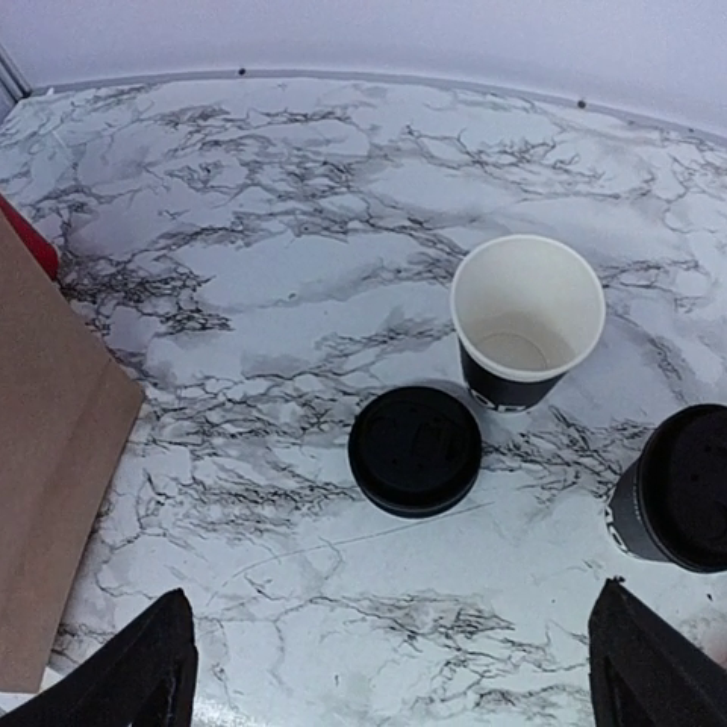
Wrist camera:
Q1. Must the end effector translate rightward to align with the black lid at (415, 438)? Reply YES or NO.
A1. YES

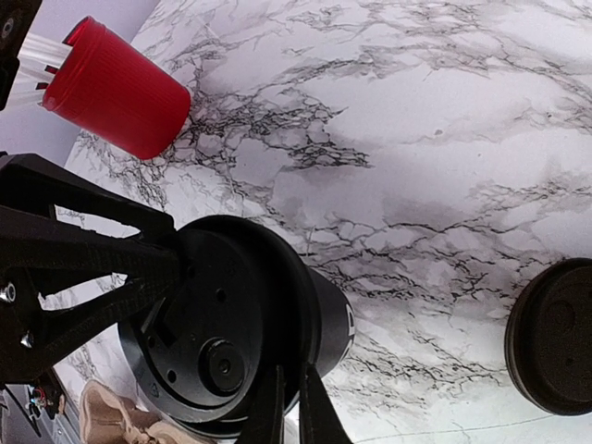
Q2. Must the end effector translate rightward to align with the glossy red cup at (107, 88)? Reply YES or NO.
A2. NO

